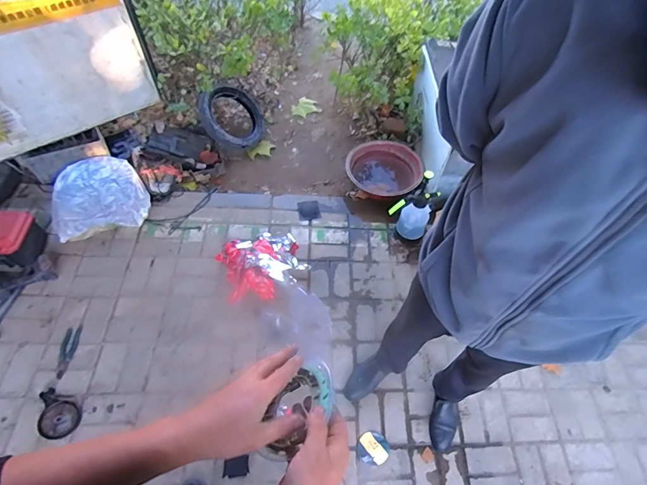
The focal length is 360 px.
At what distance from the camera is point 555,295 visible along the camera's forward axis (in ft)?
1.47

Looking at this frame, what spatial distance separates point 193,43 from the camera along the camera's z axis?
1803 mm

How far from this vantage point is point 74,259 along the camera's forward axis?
164.4cm

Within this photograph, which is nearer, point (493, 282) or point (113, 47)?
point (493, 282)

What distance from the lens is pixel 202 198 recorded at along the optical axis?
1858 mm

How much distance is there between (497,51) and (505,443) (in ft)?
4.45

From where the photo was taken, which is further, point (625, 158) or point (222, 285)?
point (222, 285)

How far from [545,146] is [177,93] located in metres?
2.18

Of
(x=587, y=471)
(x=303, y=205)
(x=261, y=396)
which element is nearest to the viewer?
(x=261, y=396)

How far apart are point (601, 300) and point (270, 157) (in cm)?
184.5

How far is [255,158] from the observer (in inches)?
80.70

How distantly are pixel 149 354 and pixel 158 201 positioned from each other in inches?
29.46

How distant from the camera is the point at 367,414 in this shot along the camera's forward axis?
1.30m

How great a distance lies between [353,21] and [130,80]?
1.07m

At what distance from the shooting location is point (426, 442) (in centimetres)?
123.0

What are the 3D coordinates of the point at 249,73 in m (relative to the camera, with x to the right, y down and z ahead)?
(-0.430, -1.007, 2.292)

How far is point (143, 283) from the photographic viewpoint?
5.218 ft

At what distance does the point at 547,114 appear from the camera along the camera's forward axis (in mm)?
335

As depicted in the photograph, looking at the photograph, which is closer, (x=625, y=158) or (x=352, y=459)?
(x=625, y=158)

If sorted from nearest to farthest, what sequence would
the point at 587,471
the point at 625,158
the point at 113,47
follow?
the point at 625,158, the point at 587,471, the point at 113,47

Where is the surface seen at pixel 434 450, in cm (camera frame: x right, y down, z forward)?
(40.0, 75.1, 121.9)

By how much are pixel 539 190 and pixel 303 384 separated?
1.236 ft

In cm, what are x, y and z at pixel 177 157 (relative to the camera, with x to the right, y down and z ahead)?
(-72.2, -41.8, 191.5)
